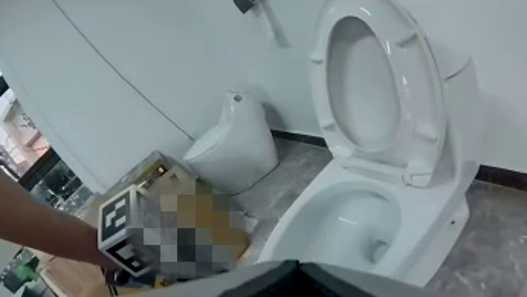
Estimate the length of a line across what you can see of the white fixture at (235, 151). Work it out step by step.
True size: about 62.0 cm
Endpoints: (212, 186), (264, 112)
Size in pixels = sqrt((264 - 212)^2 + (186 - 112)^2) = 90 px
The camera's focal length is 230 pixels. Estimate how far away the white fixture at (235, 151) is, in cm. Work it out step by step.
Distance from the camera = focal length * true size / size in pixels = 230 * 62.0 / 90 = 158.4 cm
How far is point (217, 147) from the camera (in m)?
1.392
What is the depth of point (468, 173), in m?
0.467
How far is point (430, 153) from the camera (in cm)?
42.3
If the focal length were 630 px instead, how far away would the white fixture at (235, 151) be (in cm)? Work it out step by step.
Distance from the camera = focal length * true size / size in pixels = 630 * 62.0 / 90 = 434.0 cm
